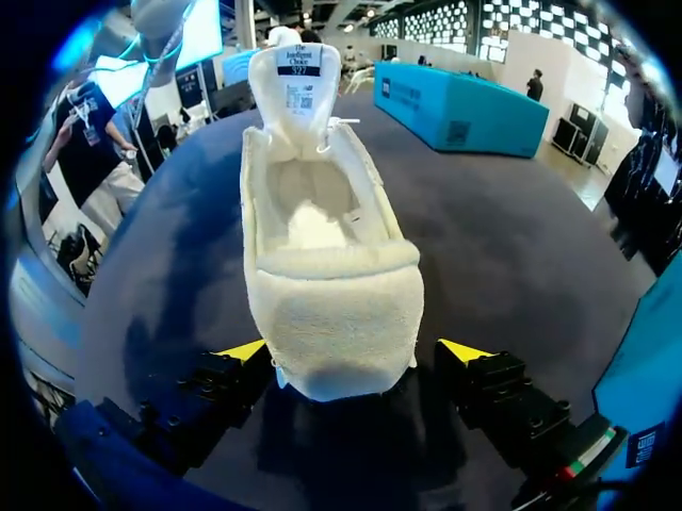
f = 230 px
The surface at <225, 99> is how far from the surface at <183, 324>? -> around 261 centimetres
Tell which is farther away: the surface at <455, 235> or the surface at <296, 371>. -> the surface at <455, 235>
At what distance from the camera does the surface at <225, 99> appear? -> around 161 centimetres
depth from camera for the surface at <416, 186> -> around 26 centimetres
What's the distance from my viewpoint to the surface at <183, 324>? -> around 15 centimetres
What's the length of the vector from the surface at <496, 179> to the surface at <520, 331>? -> around 25 centimetres
How much distance lies between the surface at <416, 186> and the surface at <296, 371>, point to point? -> around 26 centimetres
